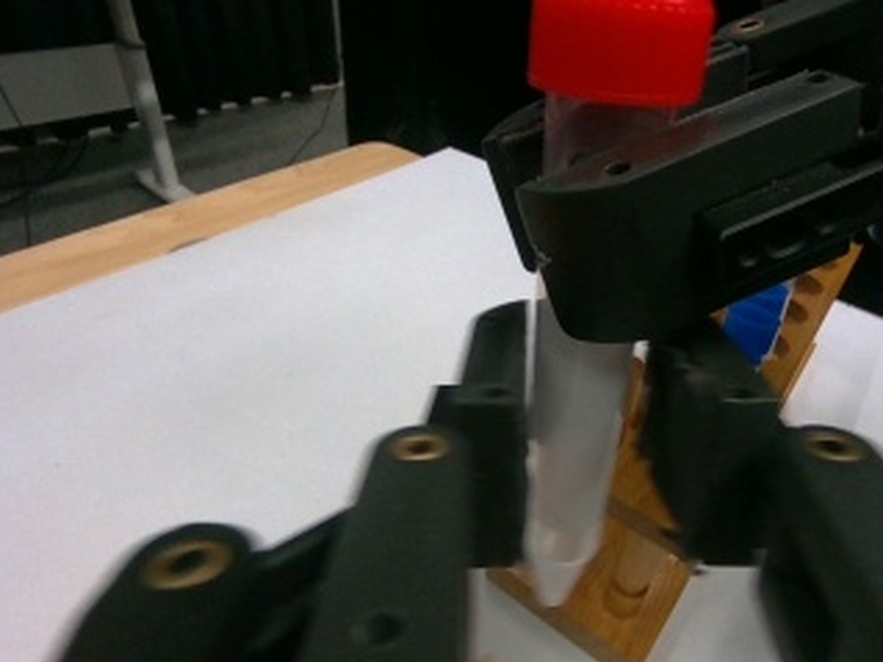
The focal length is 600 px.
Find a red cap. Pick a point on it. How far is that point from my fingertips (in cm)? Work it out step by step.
Where the fingertips would meet: at (585, 373), depth ≈ 11.4 cm
Red cap: at (618, 48), depth ≈ 6.5 cm
Forward = object depth − fingertip depth = 6.5 − 11.4 = -4.9 cm
Right of the fingertips ≈ 0.0 cm
Down from the fingertips ≈ -3.8 cm
Distance = √(forward² + right² + down²) = √((-4.9)² + 0.0² + (-3.8)²) = 6.2 cm
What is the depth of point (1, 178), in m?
1.632
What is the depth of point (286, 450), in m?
0.277
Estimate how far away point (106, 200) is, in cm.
161.7
